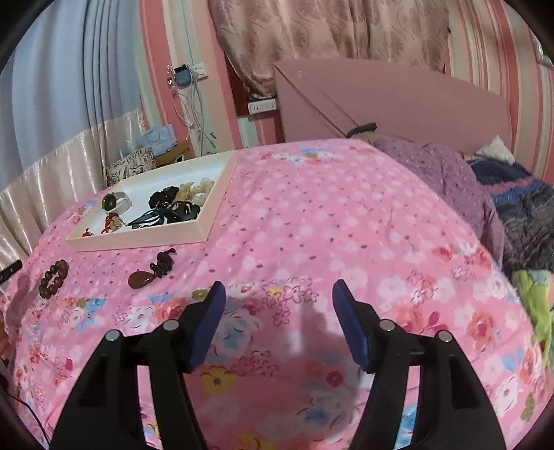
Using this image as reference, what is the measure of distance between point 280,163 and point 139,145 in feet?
3.399

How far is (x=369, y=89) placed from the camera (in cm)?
83.3

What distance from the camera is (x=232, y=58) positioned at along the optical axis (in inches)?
30.42

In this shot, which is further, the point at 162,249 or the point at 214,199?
the point at 214,199

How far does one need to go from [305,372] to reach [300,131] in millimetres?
993

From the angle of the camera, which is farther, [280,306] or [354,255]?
[354,255]

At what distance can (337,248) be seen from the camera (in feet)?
0.673

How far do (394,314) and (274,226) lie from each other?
15.9 cm

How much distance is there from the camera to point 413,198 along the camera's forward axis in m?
0.250

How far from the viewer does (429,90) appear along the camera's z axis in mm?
791

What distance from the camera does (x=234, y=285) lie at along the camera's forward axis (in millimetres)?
189

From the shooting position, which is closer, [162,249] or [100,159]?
[162,249]

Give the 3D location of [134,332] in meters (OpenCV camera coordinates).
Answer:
(-0.136, 0.100, 0.151)

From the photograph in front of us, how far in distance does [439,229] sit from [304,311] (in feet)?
0.597

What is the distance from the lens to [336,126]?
927 mm

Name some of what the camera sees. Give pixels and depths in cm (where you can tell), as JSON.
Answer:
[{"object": "tray", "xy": [145, 242], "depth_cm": 25.2}, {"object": "bead bracelet", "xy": [53, 278]}]

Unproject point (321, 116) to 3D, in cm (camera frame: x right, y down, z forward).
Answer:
(20.6, -52.6, 90.4)

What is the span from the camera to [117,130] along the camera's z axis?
0.775 m
